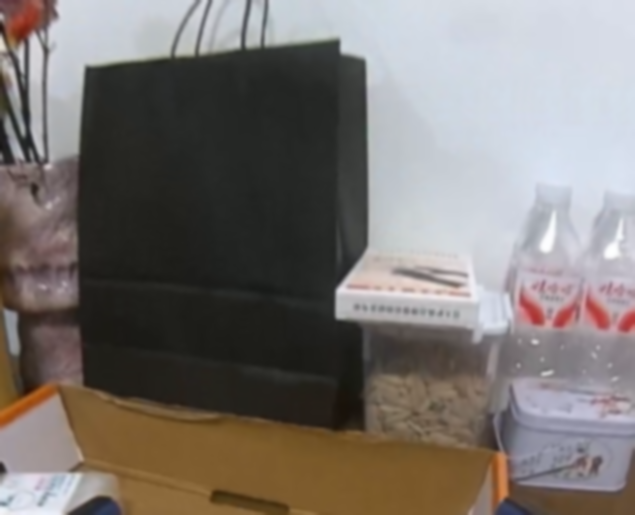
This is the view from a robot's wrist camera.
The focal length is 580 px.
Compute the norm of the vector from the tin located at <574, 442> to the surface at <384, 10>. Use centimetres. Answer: 40.4 cm
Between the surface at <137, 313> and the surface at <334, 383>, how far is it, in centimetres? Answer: 18.8 cm
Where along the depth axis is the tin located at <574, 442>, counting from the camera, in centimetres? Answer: 38.7 cm
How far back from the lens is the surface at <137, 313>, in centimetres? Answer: 50.0 cm
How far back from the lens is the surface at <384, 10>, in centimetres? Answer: 50.4 cm
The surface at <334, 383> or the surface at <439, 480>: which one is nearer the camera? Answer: the surface at <439, 480>
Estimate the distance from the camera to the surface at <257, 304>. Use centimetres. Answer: 46.3 cm
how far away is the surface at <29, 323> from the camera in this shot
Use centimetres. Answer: 52.9 cm
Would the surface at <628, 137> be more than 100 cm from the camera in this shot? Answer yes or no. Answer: no
